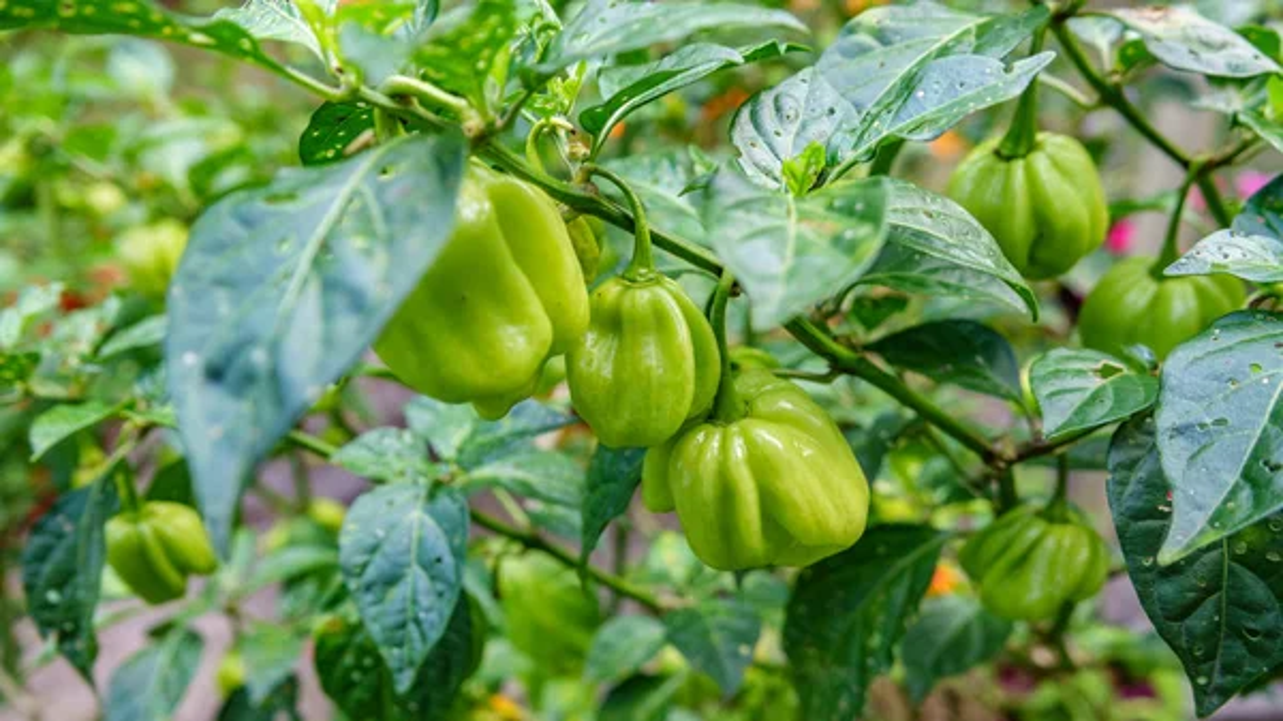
From where the camera stands, is the green leaf at pixel <294, 298> or the pepper stem at pixel <723, 351> closer?
The green leaf

how far is the unripe green chili pepper at pixel <760, 476> from the pepper stem at pixel <723, 351> in real life
I need it in meters.
0.032 m

Estimate the real-world distance between the cluster of peppers at pixel <627, 377> and the green leaf at pixel <294, 298>. I need it in meters.
0.093 m

